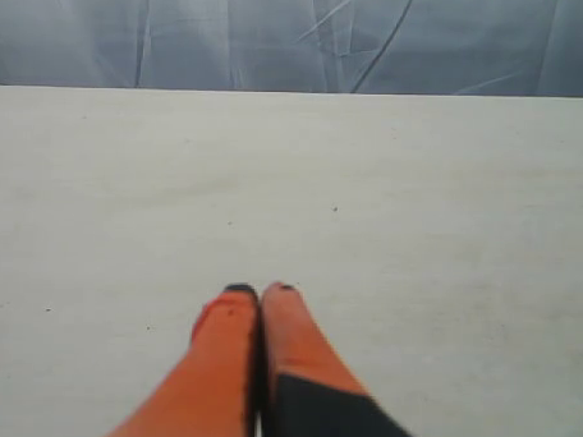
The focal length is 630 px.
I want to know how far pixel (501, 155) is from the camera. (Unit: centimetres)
The camera is 58.5 centimetres from pixel (501, 155).
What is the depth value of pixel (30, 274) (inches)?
Looks like 16.2 inches.
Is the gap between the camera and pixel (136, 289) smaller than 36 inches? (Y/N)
Y
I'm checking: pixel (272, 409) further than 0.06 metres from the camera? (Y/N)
Y
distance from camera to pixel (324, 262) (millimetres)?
The camera is 439 millimetres from pixel (324, 262).
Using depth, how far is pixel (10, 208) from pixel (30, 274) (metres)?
approx 0.086 metres
